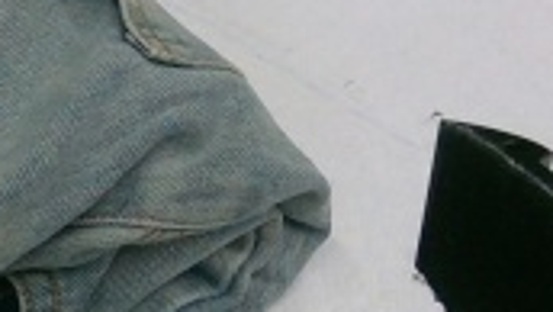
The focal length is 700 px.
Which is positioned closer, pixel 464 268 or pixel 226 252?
pixel 464 268

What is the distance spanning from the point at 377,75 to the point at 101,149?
0.527 ft

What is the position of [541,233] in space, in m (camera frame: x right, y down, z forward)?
(0.031, 0.010, 0.092)

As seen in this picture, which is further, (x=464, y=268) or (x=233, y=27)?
(x=233, y=27)

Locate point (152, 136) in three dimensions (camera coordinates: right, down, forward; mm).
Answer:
(-29, -5, 161)

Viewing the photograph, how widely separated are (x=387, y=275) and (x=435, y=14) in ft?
0.51

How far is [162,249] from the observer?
0.574 ft

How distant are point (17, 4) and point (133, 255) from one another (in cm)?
7.3

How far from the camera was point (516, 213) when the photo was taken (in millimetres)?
97

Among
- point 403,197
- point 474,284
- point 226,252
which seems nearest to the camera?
point 474,284

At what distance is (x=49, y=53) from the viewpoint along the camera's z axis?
170 millimetres

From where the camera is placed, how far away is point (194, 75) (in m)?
0.18

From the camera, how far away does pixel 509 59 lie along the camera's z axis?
12.40 inches

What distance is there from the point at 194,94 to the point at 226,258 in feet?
0.15

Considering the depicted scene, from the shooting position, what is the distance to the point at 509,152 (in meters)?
0.10

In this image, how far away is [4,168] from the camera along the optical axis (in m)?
0.14

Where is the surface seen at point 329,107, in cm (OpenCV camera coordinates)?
(1.8, -1.8, 27.2)

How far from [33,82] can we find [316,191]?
0.263 feet

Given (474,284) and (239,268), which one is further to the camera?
(239,268)

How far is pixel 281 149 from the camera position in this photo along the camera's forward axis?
185 millimetres

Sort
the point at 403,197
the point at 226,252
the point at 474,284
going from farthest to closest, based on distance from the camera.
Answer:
the point at 403,197, the point at 226,252, the point at 474,284

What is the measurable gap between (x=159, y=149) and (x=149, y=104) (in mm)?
11

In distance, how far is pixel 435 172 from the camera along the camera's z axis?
11.8 centimetres
